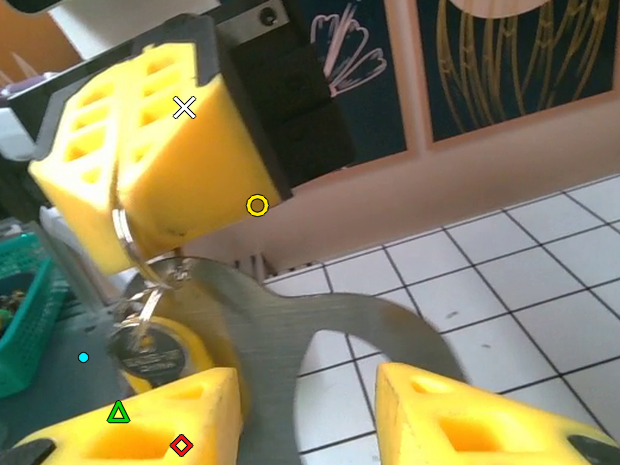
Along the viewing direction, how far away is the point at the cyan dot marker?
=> 70.5 cm
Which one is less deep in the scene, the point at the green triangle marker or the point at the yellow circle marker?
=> the point at the green triangle marker
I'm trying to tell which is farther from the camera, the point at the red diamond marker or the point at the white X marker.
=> the point at the white X marker
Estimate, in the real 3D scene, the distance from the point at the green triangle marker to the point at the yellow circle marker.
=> 5.5 cm
